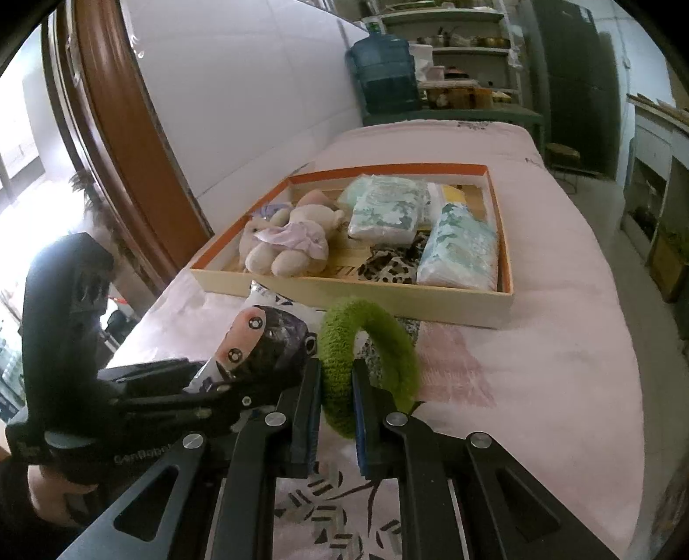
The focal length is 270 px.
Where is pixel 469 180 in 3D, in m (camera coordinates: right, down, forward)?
(0.160, -0.130, 0.305)

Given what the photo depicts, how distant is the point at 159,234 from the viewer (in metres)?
0.325

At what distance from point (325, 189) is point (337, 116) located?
2.037 feet

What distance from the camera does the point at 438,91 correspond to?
912 mm

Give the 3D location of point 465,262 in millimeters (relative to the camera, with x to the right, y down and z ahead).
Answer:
(78, -12, 162)

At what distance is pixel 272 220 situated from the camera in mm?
290

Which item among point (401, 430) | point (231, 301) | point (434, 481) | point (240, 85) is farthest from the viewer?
point (240, 85)

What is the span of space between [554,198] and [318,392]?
374 mm

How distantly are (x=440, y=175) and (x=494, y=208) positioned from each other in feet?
0.383

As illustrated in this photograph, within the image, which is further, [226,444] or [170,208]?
[170,208]

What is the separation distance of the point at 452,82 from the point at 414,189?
42.68 inches

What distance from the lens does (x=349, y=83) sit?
914mm

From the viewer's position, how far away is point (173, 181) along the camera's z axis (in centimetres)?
32.8

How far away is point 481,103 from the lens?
862 mm

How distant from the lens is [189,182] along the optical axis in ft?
1.169

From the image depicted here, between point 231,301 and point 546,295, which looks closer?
point 546,295

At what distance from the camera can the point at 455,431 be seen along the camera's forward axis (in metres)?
0.120

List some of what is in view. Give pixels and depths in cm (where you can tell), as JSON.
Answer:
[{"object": "pink cloth", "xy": [540, 346], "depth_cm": 14.0}, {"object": "orange-rimmed cardboard box", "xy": [388, 299], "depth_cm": 17.9}, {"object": "dark fridge", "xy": [571, 75]}, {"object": "fuzzy green ring", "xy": [369, 343]}, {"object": "water jug", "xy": [382, 70]}, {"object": "leopard-print cloth", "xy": [388, 268], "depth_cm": 19.7}]
